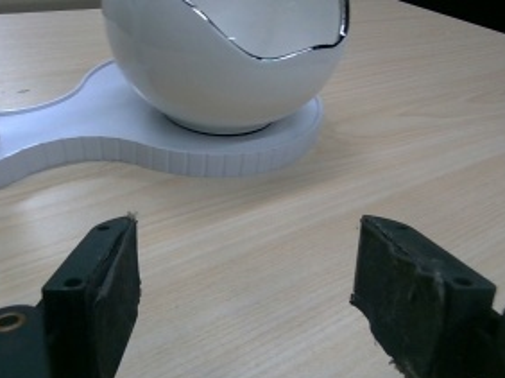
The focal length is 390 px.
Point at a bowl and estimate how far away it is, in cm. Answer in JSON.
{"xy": [228, 61], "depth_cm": 17.2}
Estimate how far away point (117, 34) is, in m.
0.191
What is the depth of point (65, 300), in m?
0.067
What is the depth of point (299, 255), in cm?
17.9
